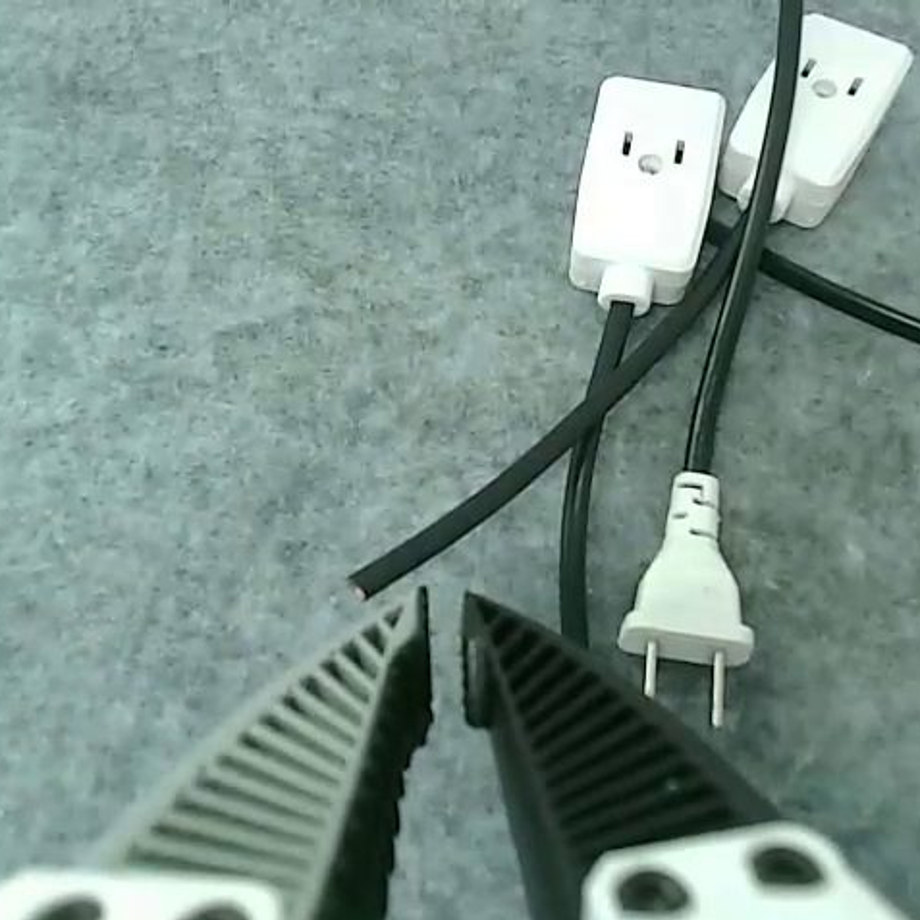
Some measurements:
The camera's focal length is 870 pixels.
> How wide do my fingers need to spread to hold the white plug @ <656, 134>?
2.5cm
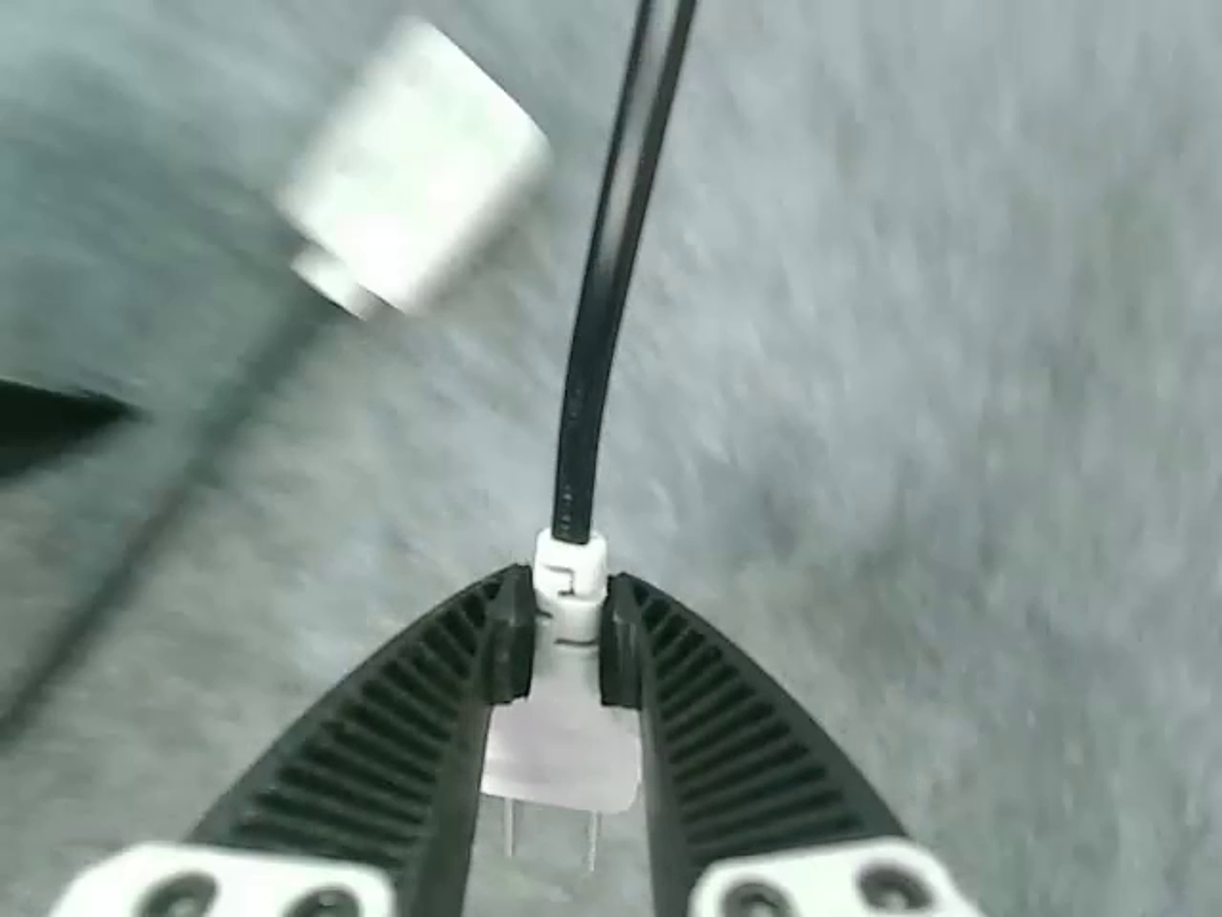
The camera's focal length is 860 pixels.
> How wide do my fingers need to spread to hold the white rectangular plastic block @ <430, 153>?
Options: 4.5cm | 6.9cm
4.5cm
